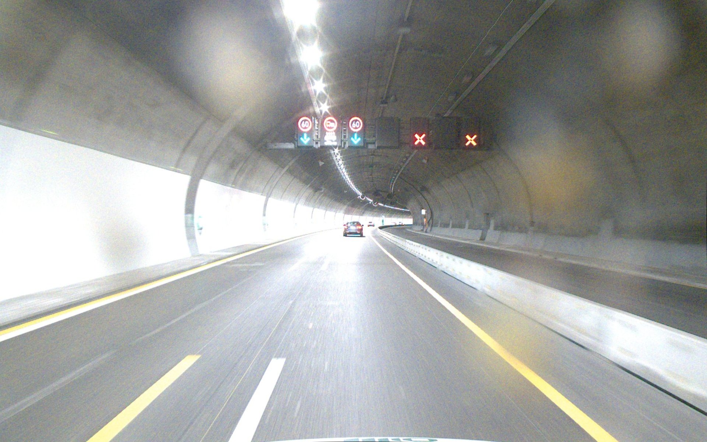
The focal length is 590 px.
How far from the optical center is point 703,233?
17546mm

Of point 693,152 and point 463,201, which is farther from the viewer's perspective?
point 463,201

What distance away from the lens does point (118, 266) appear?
15.9 m

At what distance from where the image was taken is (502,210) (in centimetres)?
4123

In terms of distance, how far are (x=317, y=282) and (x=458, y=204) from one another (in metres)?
44.6

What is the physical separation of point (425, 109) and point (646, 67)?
1928 cm

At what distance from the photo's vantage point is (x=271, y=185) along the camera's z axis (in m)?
43.0

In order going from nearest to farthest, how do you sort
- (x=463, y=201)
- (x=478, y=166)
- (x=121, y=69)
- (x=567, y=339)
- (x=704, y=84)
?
1. (x=567, y=339)
2. (x=121, y=69)
3. (x=704, y=84)
4. (x=478, y=166)
5. (x=463, y=201)

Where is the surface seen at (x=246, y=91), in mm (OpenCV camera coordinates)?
(-4212, -4448, 22100)

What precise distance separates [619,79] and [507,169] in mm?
17583

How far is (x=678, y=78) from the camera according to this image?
16.2 meters

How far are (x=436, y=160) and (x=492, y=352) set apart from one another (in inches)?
1799

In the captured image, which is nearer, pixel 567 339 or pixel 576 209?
pixel 567 339

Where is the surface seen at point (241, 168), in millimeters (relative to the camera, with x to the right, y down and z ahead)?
(-6142, -2410, 30941)

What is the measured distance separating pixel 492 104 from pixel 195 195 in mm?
14556

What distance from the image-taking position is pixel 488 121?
104 ft

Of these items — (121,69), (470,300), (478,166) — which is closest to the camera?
(470,300)

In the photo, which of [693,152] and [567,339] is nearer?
[567,339]

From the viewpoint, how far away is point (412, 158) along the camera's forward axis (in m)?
58.8

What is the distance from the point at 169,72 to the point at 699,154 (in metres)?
15.1

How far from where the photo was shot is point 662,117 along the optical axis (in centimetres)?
1809

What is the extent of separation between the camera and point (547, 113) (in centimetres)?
2501

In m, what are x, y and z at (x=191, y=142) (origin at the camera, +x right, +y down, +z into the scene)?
(-5.95, -2.52, 21.08)
